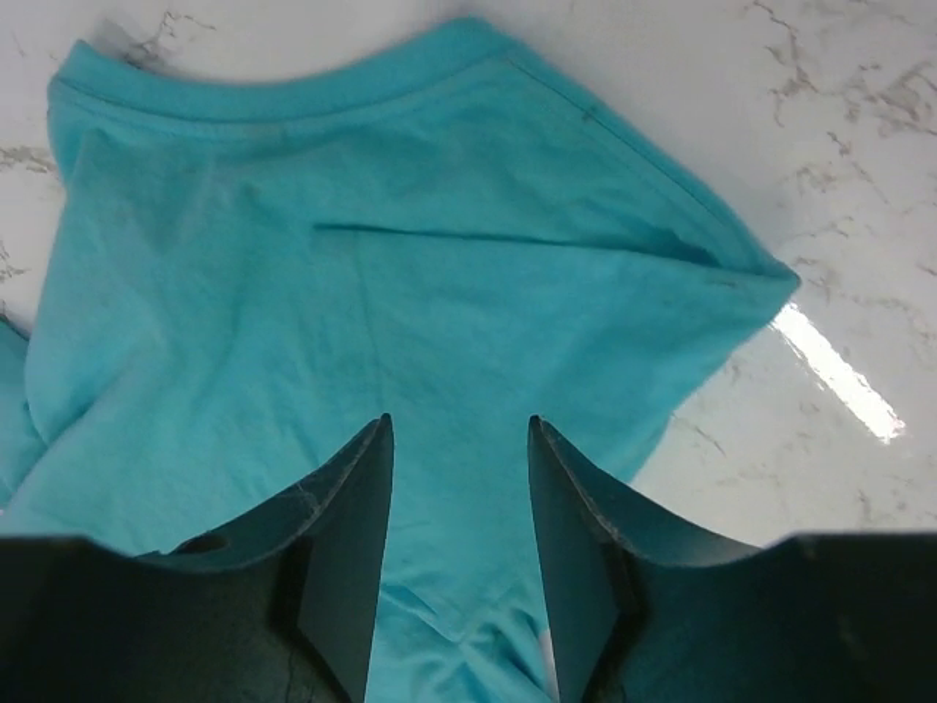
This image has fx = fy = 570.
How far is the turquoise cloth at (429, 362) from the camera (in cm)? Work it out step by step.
True size ≈ 25.1 cm
Endpoints: (68, 198), (644, 460)
Size in pixels = sqrt((644 - 68)^2 + (460 - 198)^2) = 633 px
Distance from the camera = focal length * true size / size in pixels = 570 * 25.1 / 633 = 22.6 cm
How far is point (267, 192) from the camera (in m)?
0.22
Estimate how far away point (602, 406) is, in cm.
21.5
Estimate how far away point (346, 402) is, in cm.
25.2
